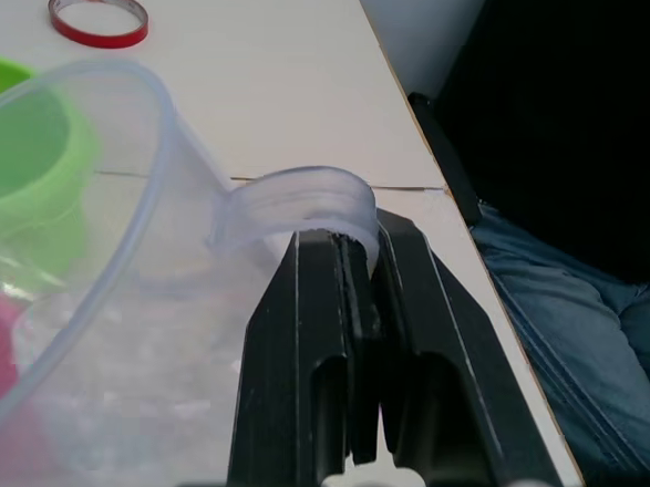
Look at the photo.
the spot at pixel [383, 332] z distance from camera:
6.3 centimeters
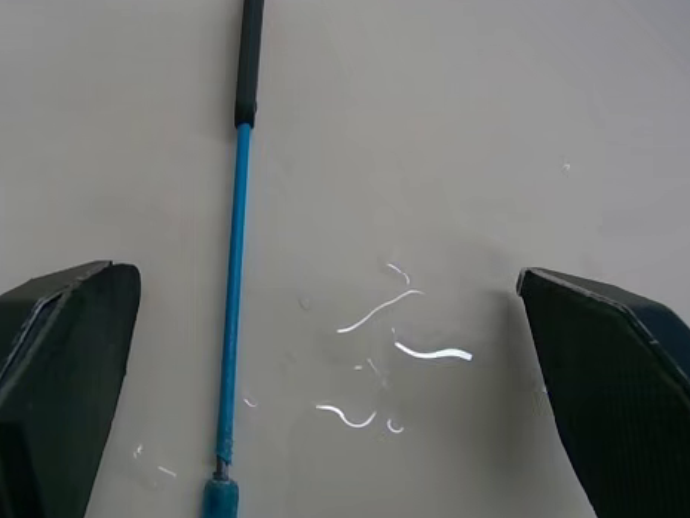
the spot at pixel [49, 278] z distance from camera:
7.7 centimeters
